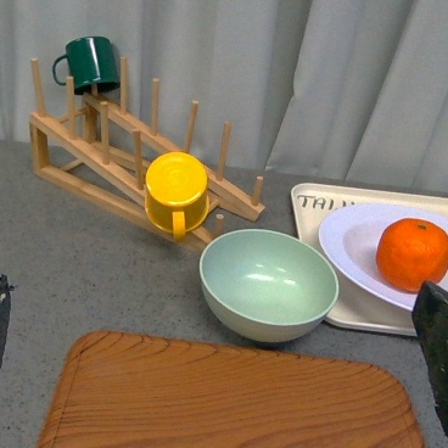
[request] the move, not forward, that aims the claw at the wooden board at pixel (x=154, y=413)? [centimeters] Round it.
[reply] 2 left / 28 down
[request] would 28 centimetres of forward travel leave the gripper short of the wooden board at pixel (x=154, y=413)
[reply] No.
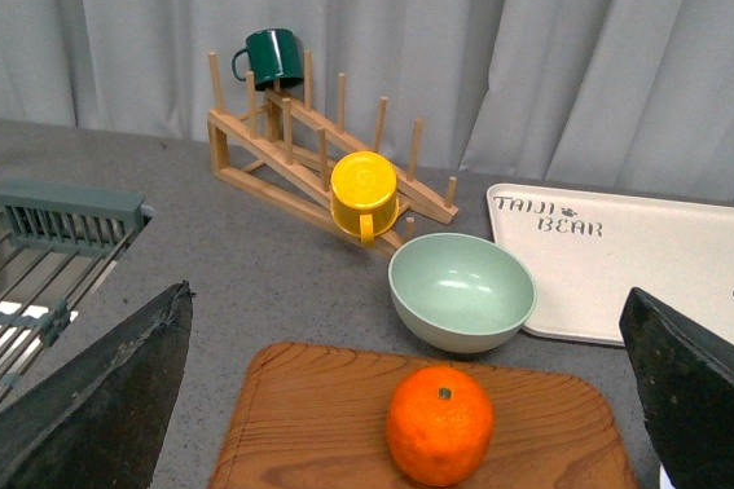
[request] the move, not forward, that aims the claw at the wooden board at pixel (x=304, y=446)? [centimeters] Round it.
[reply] 5 left / 28 down
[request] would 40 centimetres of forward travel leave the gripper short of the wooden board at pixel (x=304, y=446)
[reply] No.
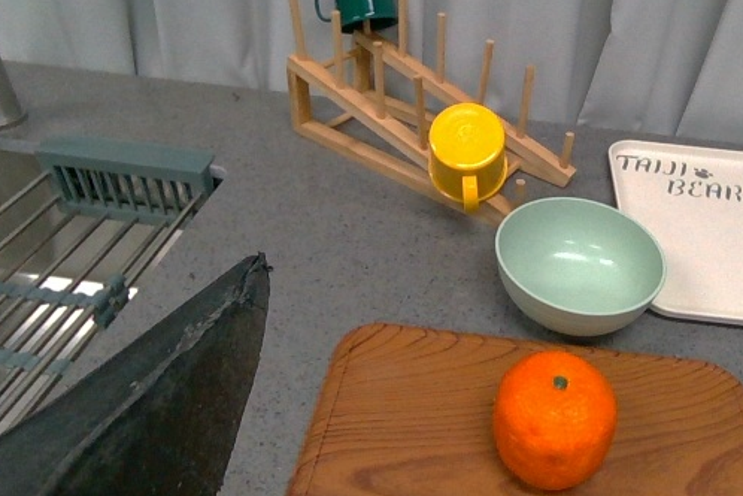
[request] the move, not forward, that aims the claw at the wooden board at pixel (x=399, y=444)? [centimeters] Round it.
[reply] 5 left / 28 down
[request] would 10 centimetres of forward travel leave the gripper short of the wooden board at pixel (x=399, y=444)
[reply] Yes.
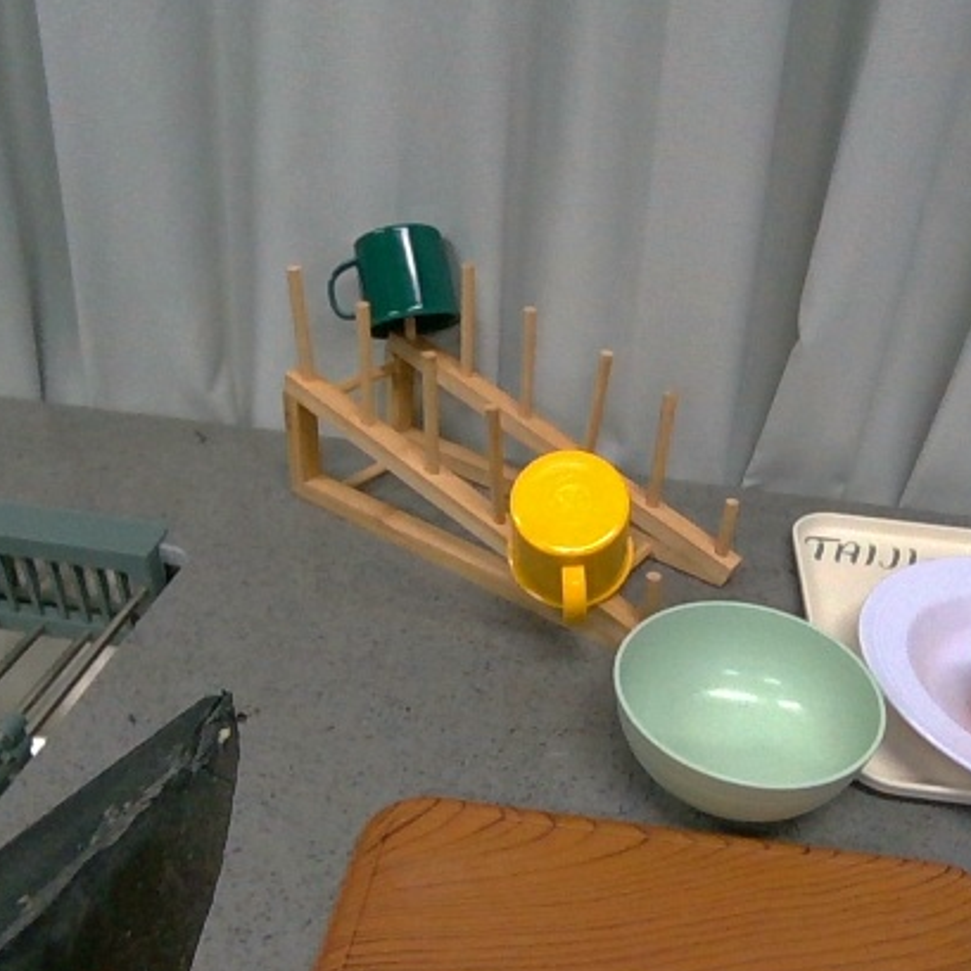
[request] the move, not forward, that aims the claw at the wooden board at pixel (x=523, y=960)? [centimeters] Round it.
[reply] 2 left / 28 down
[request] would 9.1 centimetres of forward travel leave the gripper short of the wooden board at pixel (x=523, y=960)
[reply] Yes.
